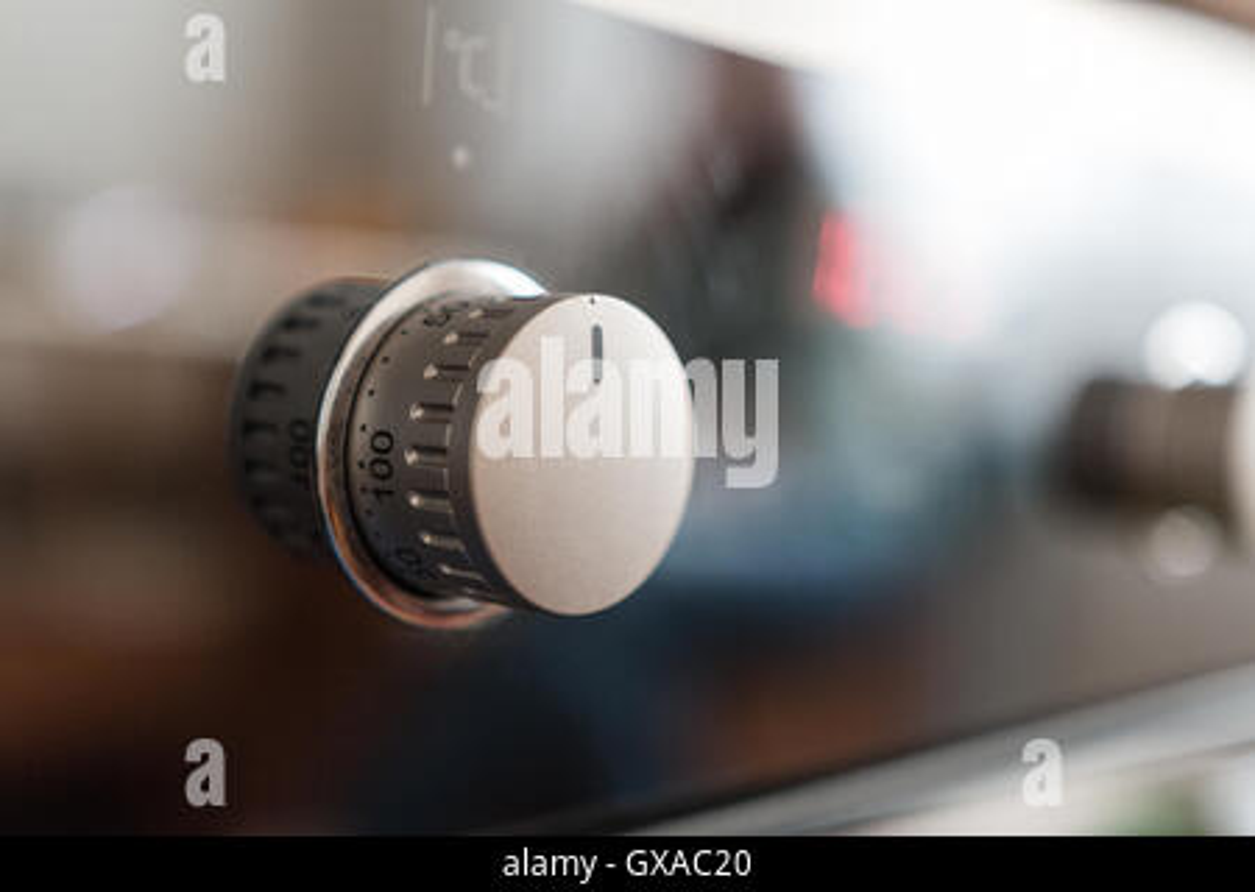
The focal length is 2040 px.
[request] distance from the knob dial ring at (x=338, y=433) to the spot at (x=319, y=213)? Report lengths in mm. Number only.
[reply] 33
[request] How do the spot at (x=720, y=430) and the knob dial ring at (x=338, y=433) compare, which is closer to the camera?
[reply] knob dial ring at (x=338, y=433)
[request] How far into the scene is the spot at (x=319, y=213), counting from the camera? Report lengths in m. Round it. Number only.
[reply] 0.28
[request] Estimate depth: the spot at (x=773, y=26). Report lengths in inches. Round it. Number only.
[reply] 13
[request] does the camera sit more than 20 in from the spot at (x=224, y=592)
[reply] no
